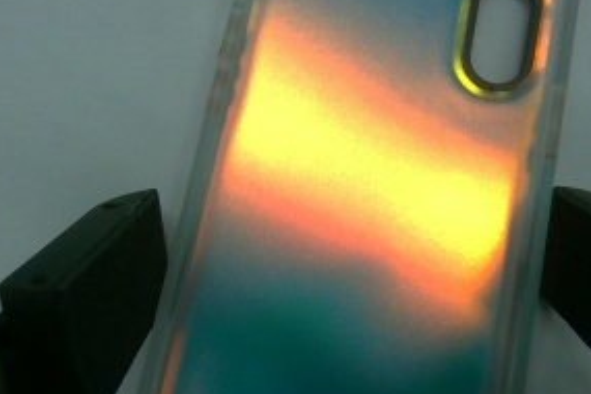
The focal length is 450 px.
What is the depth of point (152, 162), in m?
0.102
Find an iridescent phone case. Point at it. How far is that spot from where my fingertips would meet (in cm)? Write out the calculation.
Where the fingertips would meet: pixel (356, 247), depth ≈ 11.2 cm
Iridescent phone case: pixel (341, 334), depth ≈ 8.8 cm
Forward = object depth - fingertip depth = 8.8 - 11.2 = -2.4 cm
Right of the fingertips ≈ -0.5 cm
Down from the fingertips ≈ 1.6 cm
Distance = √(forward² + right² + down²) = √((-2.4)² + (-0.5)² + 1.6²) = 2.9 cm
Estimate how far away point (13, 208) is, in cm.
10.1
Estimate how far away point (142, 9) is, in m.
0.108
